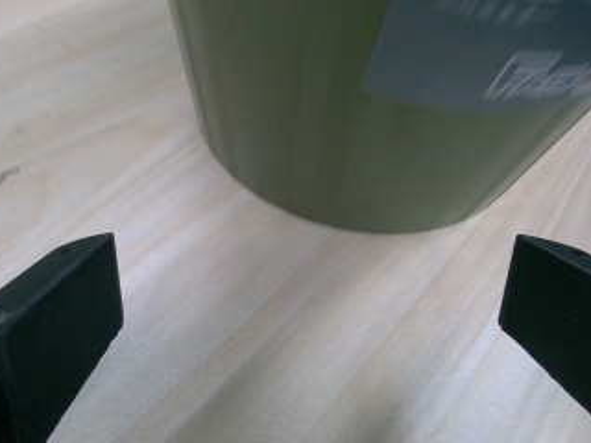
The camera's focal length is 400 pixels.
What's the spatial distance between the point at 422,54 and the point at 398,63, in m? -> 0.006 metres.
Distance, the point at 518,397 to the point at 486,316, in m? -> 0.027 metres.
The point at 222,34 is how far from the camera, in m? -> 0.109 metres.
